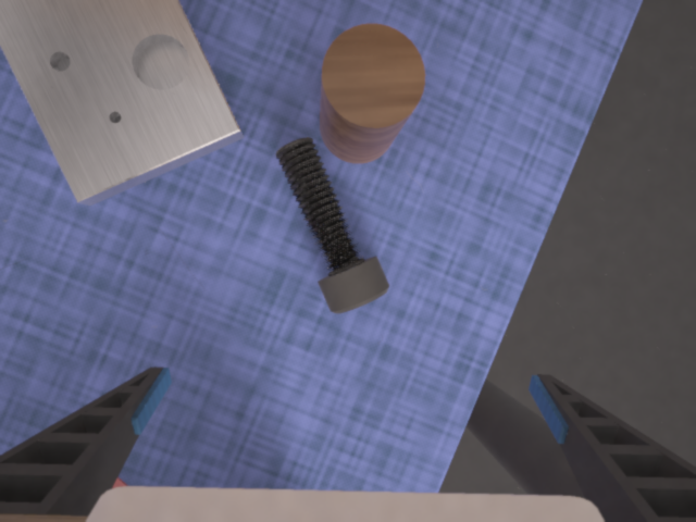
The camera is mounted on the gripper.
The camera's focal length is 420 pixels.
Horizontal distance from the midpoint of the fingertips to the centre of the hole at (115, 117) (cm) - 12.1 centimeters
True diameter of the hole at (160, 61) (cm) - 2.1 centimeters
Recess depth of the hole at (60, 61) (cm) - 0.5 centimeters
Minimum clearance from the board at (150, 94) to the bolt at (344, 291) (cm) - 1.7 centimeters
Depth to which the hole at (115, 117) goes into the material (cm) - 0.4 centimeters
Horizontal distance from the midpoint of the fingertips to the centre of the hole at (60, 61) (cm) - 14.9 centimeters
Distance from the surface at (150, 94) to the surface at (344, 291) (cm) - 10.3 centimeters
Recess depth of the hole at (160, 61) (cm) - 0.5 centimeters
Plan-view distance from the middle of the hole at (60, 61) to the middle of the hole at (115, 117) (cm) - 2.8 centimeters
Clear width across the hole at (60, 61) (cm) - 0.7 centimeters
